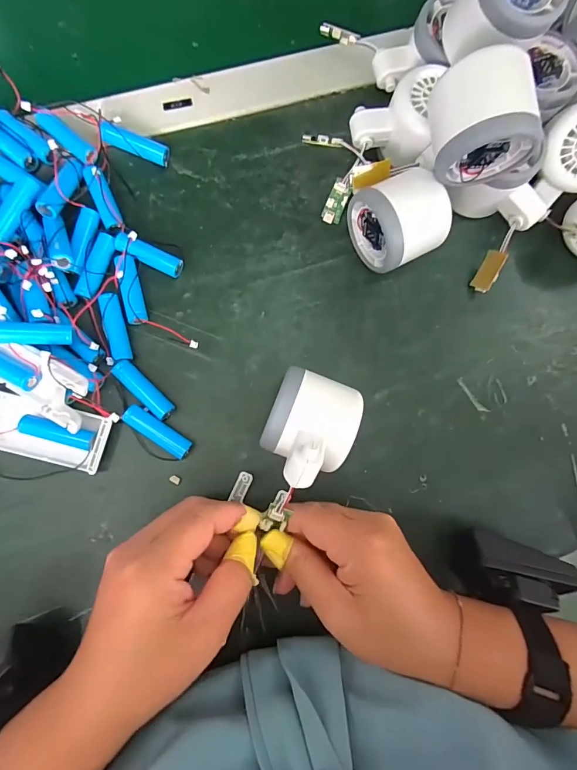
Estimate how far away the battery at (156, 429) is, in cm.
28.2
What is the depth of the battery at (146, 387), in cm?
28.7
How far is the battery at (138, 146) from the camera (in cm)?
30.2
